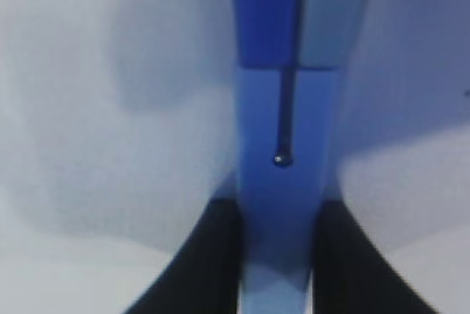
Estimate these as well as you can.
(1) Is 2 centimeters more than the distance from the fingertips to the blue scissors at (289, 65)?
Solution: no
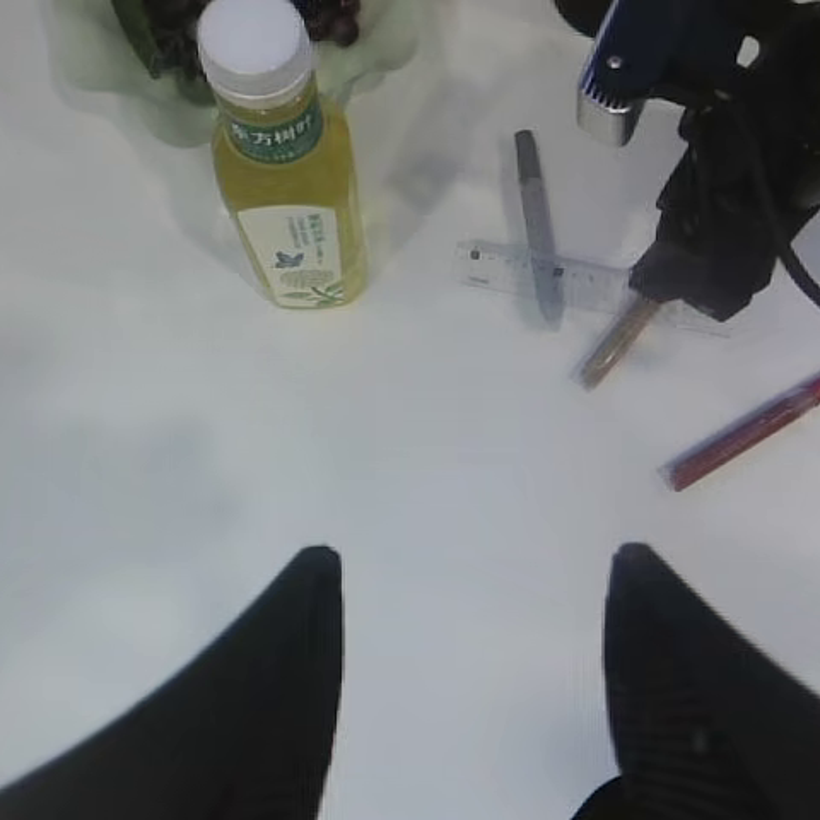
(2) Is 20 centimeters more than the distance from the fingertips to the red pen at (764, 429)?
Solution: no
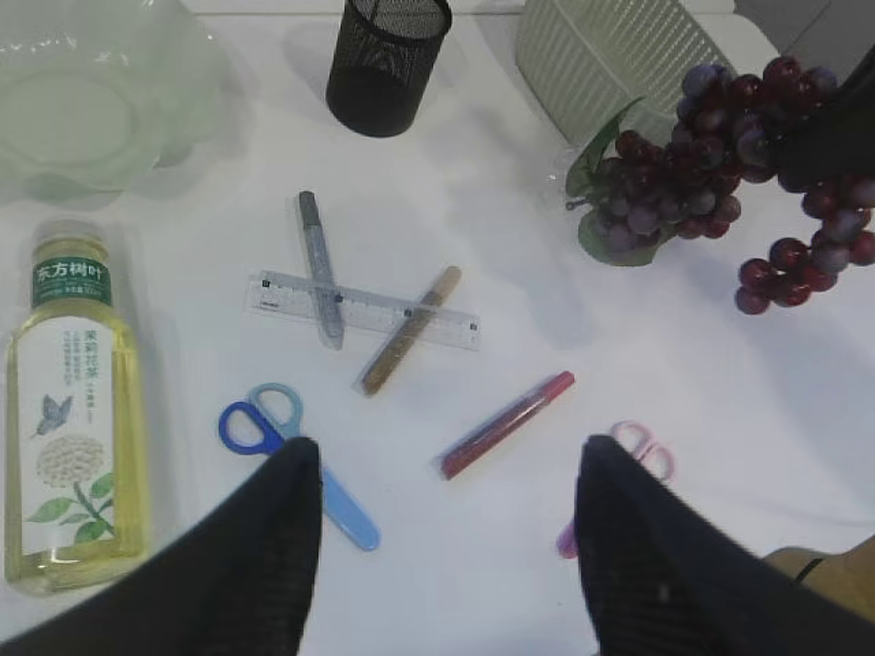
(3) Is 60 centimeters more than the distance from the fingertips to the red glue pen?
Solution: yes
